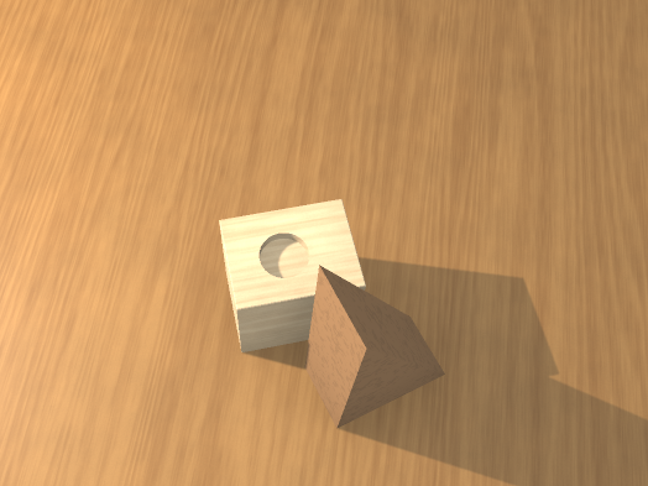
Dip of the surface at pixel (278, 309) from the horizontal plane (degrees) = 90
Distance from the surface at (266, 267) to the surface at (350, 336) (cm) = 10
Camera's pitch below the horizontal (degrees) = 63
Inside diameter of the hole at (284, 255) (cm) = 3
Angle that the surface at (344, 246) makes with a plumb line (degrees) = 90
